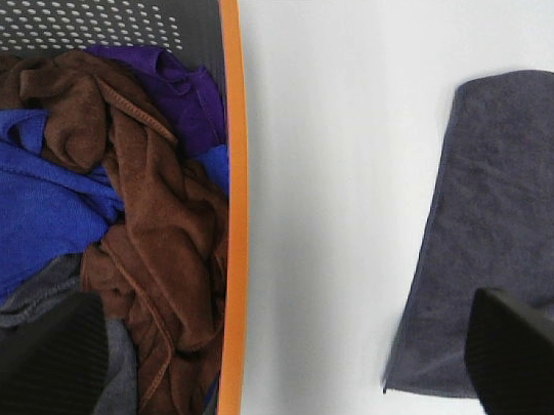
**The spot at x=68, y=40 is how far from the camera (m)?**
0.410 meters

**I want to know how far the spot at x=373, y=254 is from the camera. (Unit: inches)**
17.7 inches

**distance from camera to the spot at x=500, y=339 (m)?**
0.106 meters

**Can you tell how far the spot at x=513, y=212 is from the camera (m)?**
0.464 meters

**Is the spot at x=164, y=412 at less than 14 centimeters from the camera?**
no

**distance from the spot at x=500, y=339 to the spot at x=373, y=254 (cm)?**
34.7 centimeters

